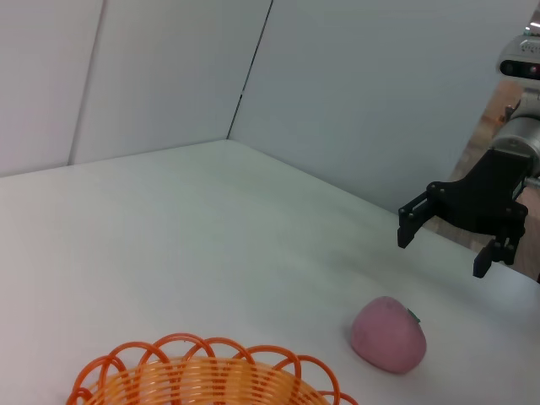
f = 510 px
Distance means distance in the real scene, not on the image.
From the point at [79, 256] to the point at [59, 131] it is 18 cm.
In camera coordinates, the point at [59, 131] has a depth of 55 cm.
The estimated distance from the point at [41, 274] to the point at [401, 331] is 28 cm.
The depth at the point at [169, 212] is 56 cm.
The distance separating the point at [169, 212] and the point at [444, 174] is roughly 48 cm.
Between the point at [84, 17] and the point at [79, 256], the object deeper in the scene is the point at [84, 17].
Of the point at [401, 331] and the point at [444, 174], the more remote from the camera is the point at [444, 174].
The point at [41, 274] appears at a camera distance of 39 cm.
